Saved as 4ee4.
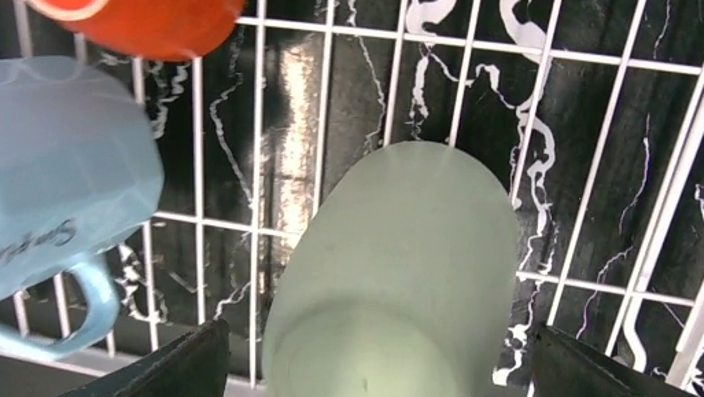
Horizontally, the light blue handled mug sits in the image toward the left.
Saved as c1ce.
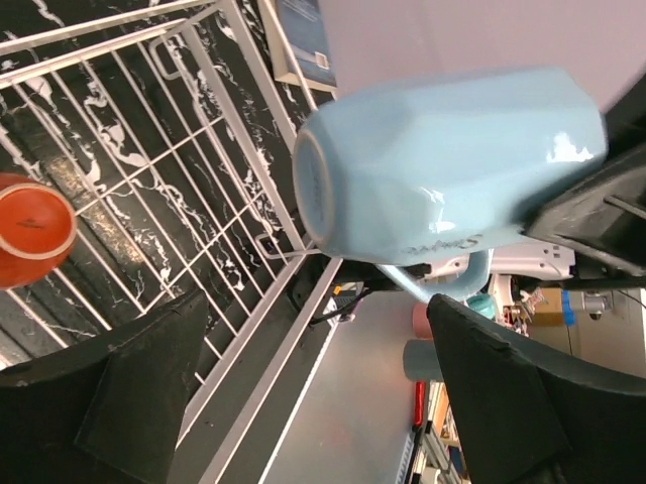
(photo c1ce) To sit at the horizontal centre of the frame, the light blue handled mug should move left.
